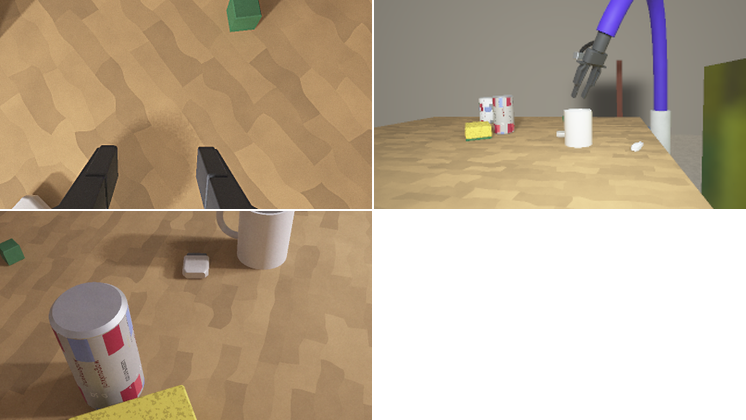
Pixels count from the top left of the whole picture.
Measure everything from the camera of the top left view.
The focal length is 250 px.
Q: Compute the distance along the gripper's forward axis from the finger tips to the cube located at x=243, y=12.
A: approx. 5.3 inches
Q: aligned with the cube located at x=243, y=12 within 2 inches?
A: nope
